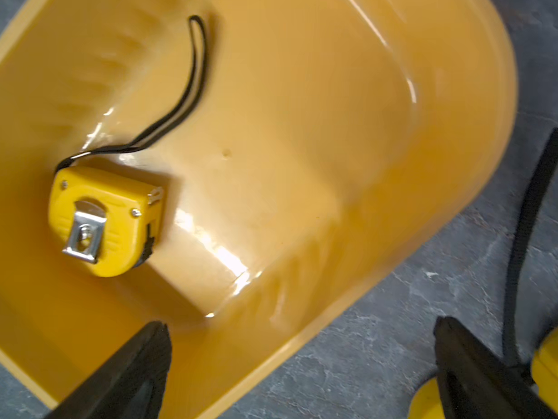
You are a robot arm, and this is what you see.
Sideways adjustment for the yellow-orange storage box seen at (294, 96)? 4 millimetres left or so.
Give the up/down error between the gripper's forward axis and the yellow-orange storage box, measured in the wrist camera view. Offset is 46 millimetres up.
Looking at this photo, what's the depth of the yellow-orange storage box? It's roughly 174 millimetres from the lens.
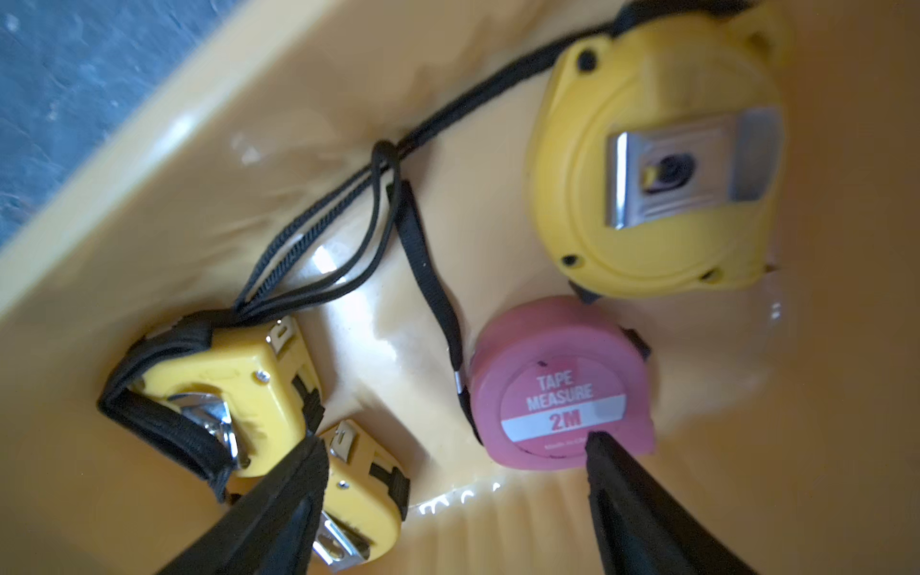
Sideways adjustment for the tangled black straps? 44 millimetres left or so.
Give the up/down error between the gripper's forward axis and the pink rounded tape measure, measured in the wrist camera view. Offset is 12 millimetres up.
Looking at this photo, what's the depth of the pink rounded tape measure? It's roughly 103 millimetres from the lens.
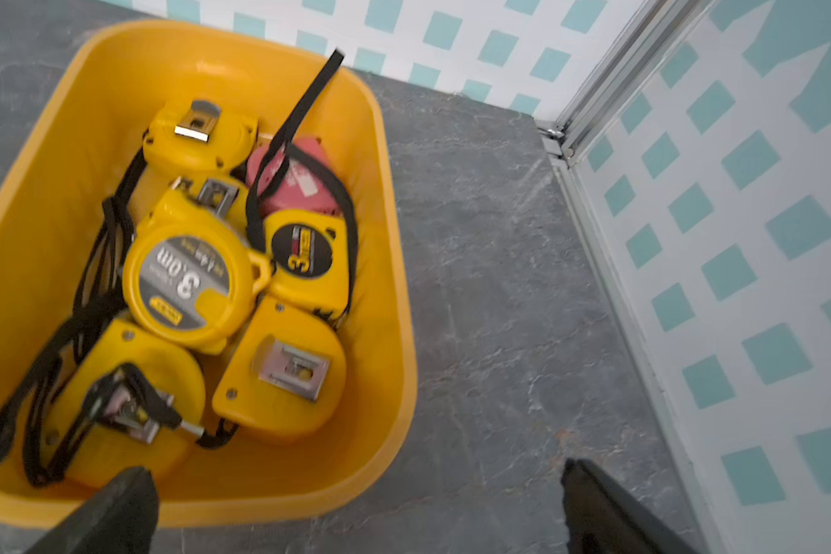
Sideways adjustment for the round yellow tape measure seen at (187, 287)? 79 millimetres left or so.
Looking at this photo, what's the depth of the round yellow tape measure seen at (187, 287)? It's roughly 194 millimetres from the lens.
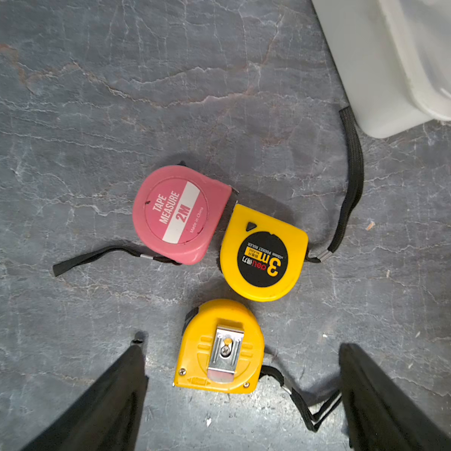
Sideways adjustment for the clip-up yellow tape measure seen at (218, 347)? 14 millimetres left or so.
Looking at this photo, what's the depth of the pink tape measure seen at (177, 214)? It's roughly 170 millimetres from the lens.
